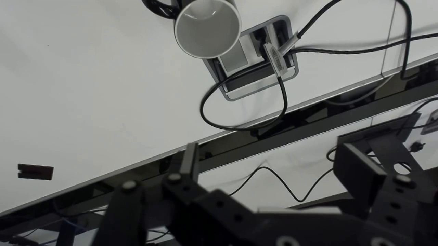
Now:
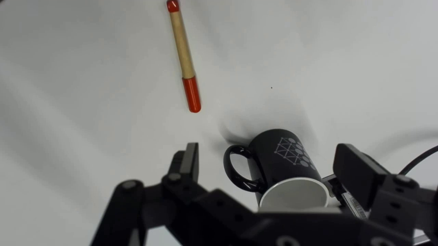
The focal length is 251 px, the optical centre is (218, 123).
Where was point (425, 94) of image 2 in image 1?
out of view
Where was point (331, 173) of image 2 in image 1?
[256, 24]
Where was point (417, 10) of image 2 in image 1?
out of view
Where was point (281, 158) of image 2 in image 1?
out of view
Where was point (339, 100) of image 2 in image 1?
out of view
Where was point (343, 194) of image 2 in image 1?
[265, 47]
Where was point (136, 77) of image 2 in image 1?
out of view
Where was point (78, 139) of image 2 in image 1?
out of view
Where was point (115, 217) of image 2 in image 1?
on the gripper
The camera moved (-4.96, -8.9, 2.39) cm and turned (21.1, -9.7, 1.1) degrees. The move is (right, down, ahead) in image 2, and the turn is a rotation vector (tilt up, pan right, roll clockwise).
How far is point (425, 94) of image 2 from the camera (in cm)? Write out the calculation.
In image 1: out of view, so can't triangulate
Estimated depth ~ 34.1 cm
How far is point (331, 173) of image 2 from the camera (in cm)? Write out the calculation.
In image 1: (256, 24)
Lens distortion: small
Without the rotation = (256, 24) rotated by (-21.1, 9.7, -1.1) degrees = (296, 118)
Disparity in y = 118 - 173 = -55 px
Pixels from centre = 118 - 123 = -5 px
Depth = (focal length * move down - pixels from centre * move ahead) / disparity = (251 * (-8.9) - (-5) * 2.39) / (-55) = (-2233.9 - (-11.95)) / (-55) = -2221.95 / (-55) = 40.4 cm
